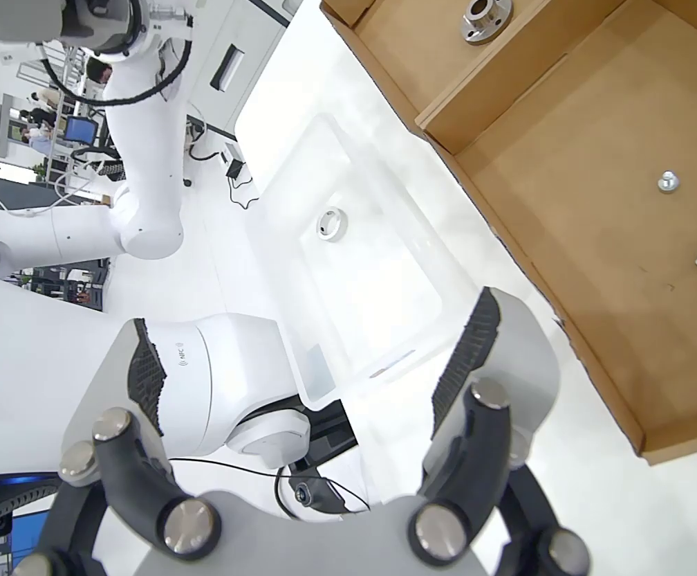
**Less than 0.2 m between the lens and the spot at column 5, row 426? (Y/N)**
N

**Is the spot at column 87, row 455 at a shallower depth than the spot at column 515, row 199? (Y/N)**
Y

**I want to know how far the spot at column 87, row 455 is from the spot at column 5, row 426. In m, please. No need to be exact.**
That's roughly 0.36 m.

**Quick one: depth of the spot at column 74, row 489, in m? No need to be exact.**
About 0.06 m.

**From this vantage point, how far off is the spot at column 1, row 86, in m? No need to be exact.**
3.57 m from the camera.

